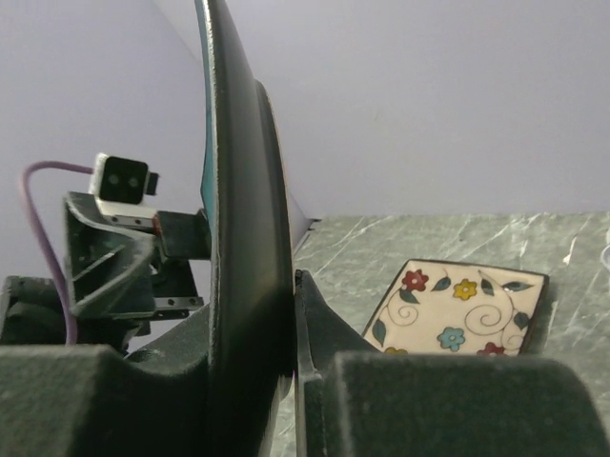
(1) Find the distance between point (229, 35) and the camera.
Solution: 9.6 cm from the camera.
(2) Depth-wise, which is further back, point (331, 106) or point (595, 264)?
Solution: Point (331, 106) is more distant.
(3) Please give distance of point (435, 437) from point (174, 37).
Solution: Straight line: 87.4 cm.
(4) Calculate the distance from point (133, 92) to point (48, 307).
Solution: That's roughly 50.1 cm.
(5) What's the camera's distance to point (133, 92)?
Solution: The camera is 71.8 cm from point (133, 92).
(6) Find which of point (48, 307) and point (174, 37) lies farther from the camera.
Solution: Point (174, 37) is the farther one.
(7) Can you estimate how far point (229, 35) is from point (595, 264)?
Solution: Just about 59.0 cm.
